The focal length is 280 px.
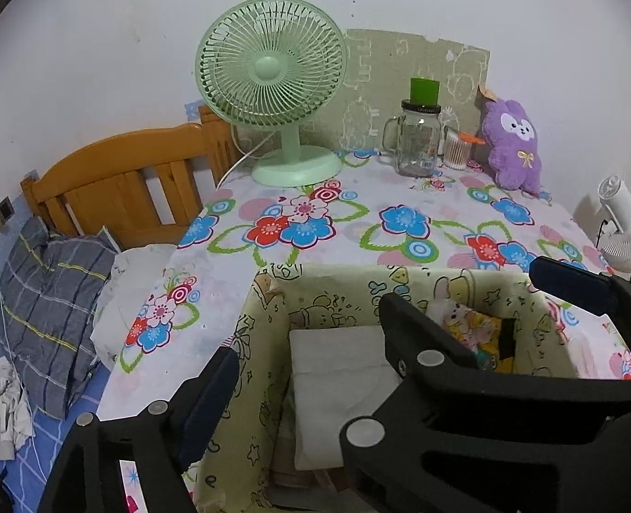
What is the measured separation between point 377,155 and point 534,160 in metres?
0.351

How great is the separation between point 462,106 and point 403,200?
328 millimetres

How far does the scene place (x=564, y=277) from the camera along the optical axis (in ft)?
0.336

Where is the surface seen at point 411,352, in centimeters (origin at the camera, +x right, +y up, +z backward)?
(2.8, -2.8, -7.6)

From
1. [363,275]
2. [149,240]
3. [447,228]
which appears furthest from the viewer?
[149,240]

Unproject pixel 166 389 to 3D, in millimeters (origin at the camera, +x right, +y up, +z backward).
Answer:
(-138, -118, -212)

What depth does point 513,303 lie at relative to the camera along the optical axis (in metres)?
0.170

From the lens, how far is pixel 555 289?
0.358ft

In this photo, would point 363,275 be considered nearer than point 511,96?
Yes

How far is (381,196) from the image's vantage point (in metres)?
0.443

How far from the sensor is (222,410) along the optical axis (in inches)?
3.41

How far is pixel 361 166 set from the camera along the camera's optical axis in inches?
21.16

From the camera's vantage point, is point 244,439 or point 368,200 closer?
point 244,439

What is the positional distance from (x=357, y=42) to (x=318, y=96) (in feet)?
0.779

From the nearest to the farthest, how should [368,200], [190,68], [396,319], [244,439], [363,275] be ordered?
[396,319]
[244,439]
[363,275]
[368,200]
[190,68]

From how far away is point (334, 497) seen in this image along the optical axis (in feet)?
0.454

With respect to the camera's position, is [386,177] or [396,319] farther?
[386,177]

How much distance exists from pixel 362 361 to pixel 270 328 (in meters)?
0.062

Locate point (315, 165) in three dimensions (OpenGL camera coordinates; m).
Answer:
(-0.001, 0.166, -0.500)

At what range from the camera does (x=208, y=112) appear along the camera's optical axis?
0.525m

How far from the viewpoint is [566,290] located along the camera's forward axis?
10.2 centimetres

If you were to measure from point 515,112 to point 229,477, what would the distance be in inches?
28.85

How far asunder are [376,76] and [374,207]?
1.055 ft
